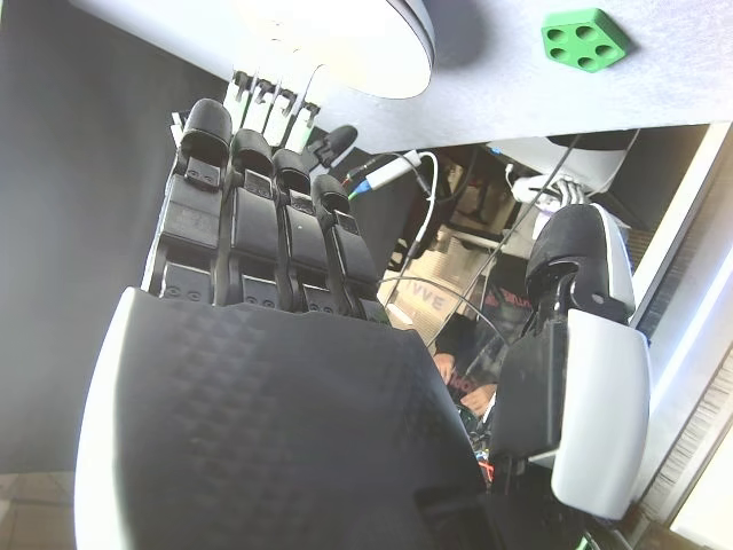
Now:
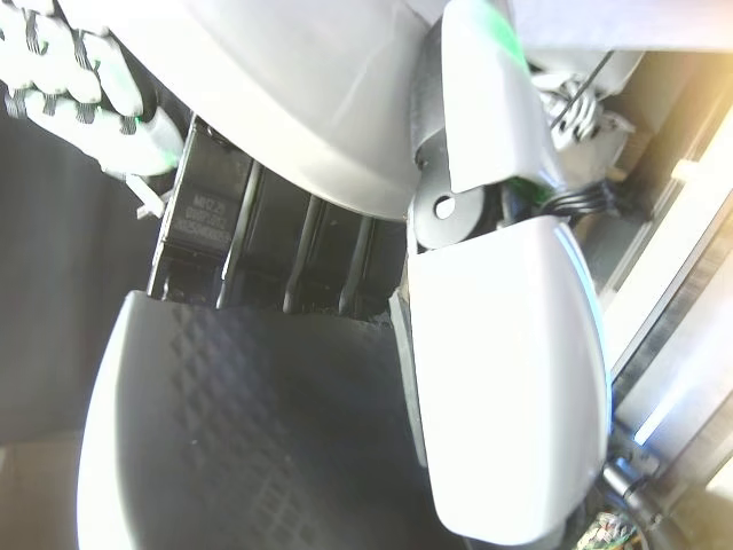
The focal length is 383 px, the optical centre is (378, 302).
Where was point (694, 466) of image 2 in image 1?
[655, 508]
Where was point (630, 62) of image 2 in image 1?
[612, 169]
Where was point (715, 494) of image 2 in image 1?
[676, 534]
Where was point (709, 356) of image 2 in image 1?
[661, 396]
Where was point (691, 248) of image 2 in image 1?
[641, 301]
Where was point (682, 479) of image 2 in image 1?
[645, 519]
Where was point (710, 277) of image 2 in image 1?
[657, 325]
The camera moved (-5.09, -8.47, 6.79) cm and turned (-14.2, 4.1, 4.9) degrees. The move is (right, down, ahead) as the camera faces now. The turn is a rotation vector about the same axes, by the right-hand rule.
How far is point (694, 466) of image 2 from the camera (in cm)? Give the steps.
Match in image 1: (655, 508)
Lens distortion: too large to triangulate
Depth ≈ 38.5 cm
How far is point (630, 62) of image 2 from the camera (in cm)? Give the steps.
Match in image 1: (612, 169)
Lens distortion: too large to triangulate
Depth ≈ 71.7 cm
